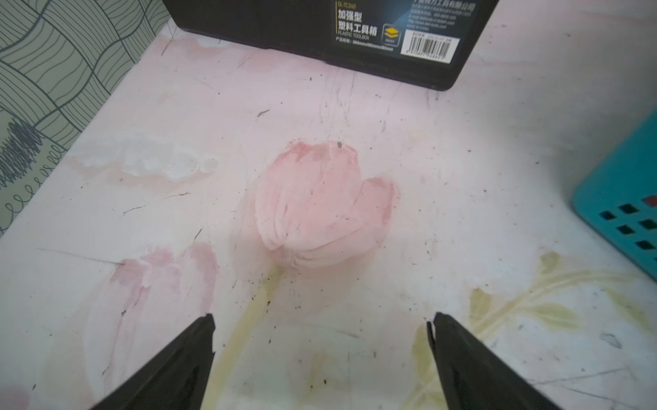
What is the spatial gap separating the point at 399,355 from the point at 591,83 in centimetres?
29.1

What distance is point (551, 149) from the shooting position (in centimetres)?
18.9

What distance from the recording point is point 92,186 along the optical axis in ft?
0.657

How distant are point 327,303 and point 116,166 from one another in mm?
218

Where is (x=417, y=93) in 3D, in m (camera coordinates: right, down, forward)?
(0.091, -0.097, 0.224)

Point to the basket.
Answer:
(622, 199)

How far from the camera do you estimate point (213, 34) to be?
10.71 inches

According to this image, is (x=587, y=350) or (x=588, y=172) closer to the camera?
(x=587, y=350)

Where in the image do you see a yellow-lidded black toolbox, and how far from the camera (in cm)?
(320, 31), 21.7 cm

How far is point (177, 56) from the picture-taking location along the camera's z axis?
0.886ft

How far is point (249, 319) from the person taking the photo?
5.86 inches

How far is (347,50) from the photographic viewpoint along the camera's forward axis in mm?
220

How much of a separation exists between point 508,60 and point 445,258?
21.6cm

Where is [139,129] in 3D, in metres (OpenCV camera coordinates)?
(-0.180, -0.064, 0.225)

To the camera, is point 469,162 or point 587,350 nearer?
point 587,350

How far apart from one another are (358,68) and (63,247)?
0.290m

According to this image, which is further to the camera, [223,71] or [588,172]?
[223,71]

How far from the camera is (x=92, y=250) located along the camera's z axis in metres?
0.175

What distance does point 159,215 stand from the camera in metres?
0.184
